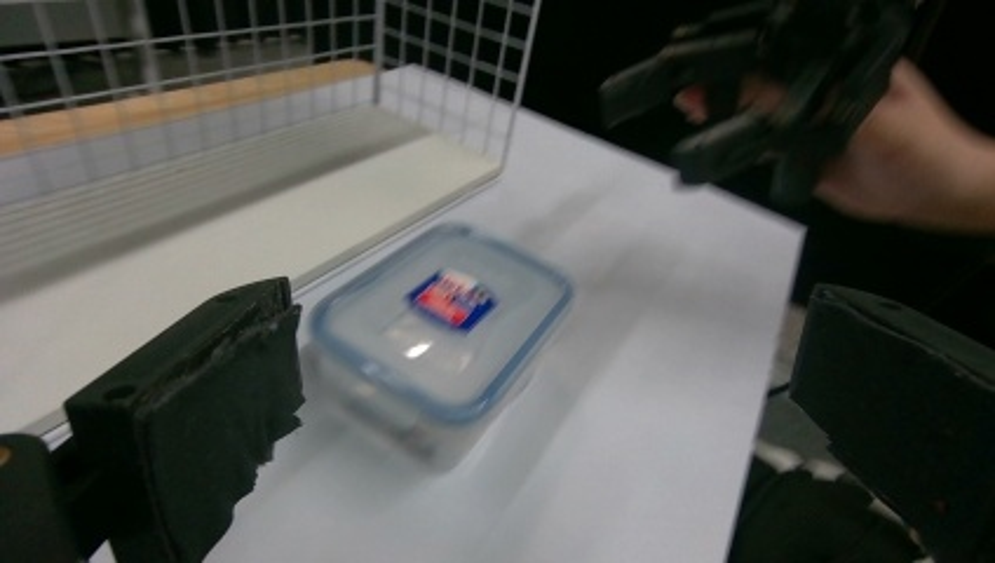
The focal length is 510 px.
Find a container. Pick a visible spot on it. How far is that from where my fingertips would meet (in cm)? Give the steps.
Where the fingertips would meet: at (541, 315), depth ≈ 11.4 cm
Container: at (432, 329), depth ≈ 23.1 cm
Ahead = object depth − fingertip depth = 23.1 − 11.4 = 11.7 cm
Right of the fingertips ≈ -3.9 cm
Down from the fingertips ≈ 1.4 cm
Total distance = √(ahead² + right² + down²) = √(11.7² + (-3.9)² + 1.4²) = 12.4 cm
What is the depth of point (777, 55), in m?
0.261
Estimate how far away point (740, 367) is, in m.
0.331
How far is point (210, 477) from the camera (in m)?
0.066
